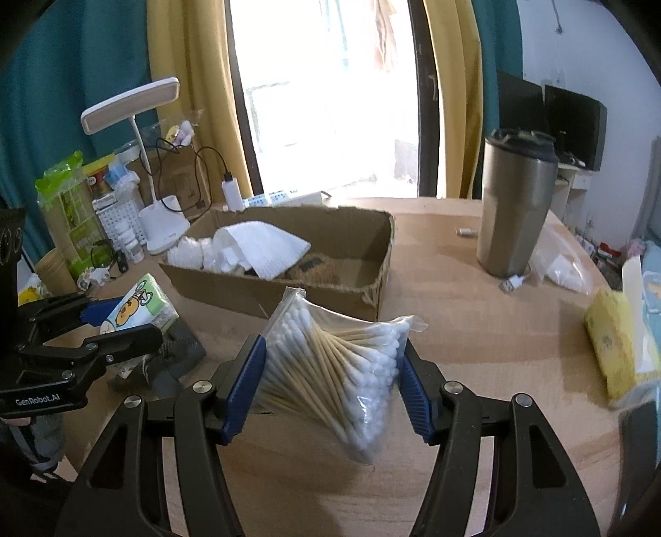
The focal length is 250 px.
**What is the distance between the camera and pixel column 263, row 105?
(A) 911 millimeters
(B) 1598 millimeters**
B

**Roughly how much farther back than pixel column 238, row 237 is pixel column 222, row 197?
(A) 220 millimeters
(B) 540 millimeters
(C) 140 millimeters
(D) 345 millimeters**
D

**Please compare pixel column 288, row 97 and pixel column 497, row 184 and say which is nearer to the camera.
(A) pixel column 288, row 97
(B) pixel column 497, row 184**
B

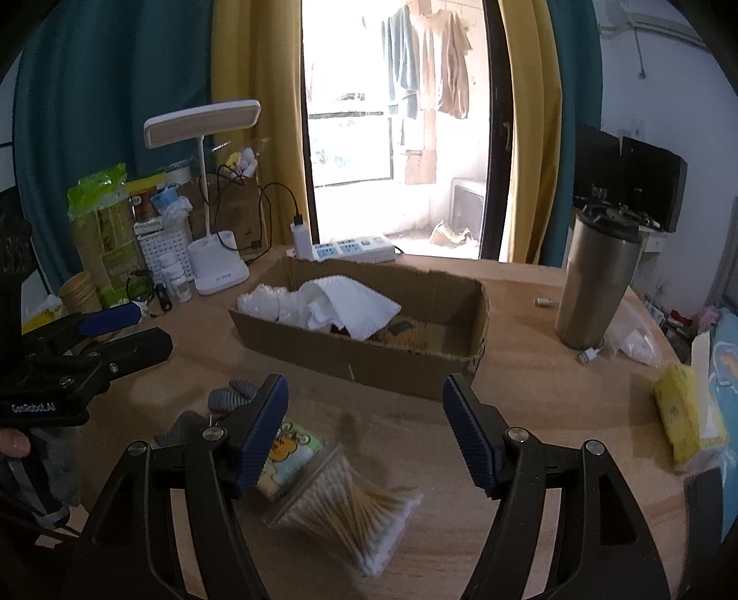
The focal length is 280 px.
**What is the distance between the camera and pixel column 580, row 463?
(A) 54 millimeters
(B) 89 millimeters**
A

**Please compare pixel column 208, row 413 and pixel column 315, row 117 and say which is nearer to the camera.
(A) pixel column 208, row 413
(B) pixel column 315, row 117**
A

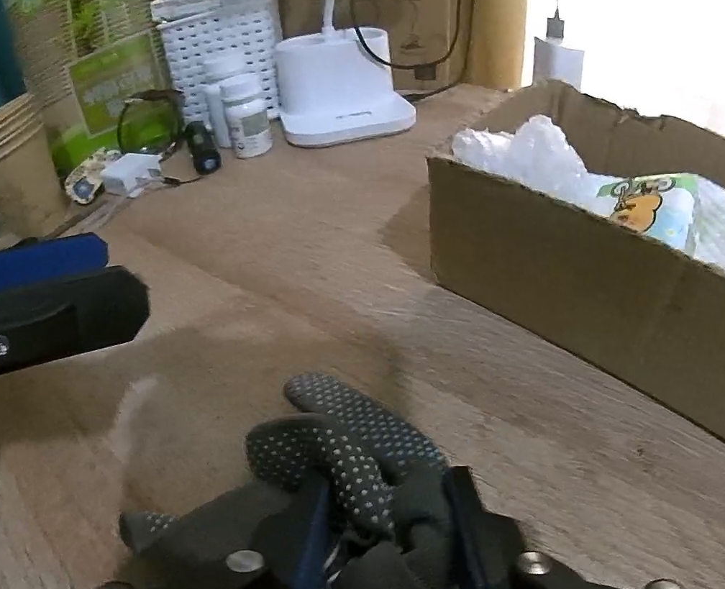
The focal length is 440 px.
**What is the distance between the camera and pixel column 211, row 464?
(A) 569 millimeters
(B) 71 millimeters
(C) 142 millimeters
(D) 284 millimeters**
C

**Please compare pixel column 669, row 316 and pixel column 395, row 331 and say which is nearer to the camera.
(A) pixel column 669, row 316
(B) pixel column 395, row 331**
A

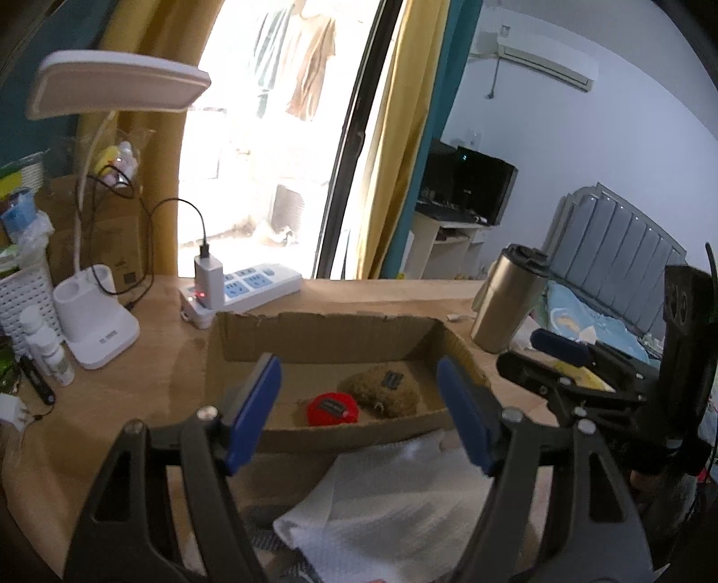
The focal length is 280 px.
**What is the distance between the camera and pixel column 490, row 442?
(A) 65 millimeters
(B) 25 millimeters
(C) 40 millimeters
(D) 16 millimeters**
A

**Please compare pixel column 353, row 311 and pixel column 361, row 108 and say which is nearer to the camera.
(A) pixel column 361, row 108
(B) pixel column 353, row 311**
B

